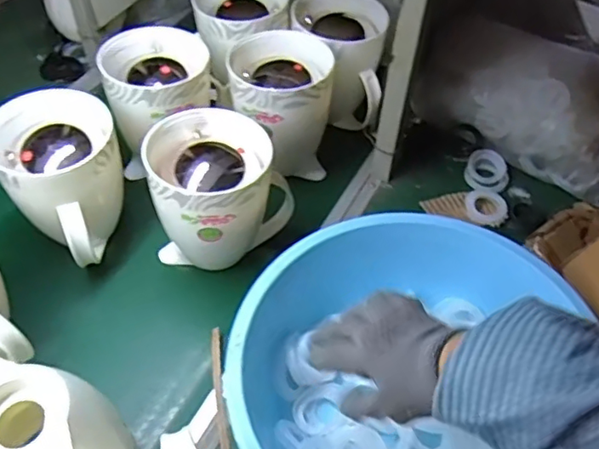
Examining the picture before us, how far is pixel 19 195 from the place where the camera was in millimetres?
679

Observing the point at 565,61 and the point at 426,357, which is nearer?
the point at 426,357

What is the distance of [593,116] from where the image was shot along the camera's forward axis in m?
0.857

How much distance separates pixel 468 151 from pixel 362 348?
0.582 metres

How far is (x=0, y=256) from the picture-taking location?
72.6cm

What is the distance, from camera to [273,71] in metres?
0.823

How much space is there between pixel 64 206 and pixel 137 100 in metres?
0.177

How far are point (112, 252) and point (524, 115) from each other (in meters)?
0.652

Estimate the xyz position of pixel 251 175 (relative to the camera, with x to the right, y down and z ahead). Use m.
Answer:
(-0.060, -0.061, 0.712)

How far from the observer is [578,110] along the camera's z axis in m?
0.862

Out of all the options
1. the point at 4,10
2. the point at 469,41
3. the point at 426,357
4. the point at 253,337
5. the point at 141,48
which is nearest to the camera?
the point at 426,357

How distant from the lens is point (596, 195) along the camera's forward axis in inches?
34.65

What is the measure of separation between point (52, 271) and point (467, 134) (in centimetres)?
66.9

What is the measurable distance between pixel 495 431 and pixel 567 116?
64.1cm

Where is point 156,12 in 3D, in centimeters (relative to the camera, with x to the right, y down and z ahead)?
(-29.8, -44.1, 117.8)

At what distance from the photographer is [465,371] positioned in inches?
15.15

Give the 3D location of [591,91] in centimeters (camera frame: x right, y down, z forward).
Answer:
(46.6, -21.2, 90.3)

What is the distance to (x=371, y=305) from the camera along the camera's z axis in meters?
0.498

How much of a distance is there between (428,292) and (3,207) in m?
0.553

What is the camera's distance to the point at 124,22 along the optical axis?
3.720 ft

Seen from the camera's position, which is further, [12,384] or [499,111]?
[499,111]

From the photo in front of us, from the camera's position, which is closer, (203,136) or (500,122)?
(203,136)

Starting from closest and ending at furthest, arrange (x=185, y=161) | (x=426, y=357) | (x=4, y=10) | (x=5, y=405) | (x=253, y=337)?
1. (x=426, y=357)
2. (x=5, y=405)
3. (x=253, y=337)
4. (x=185, y=161)
5. (x=4, y=10)
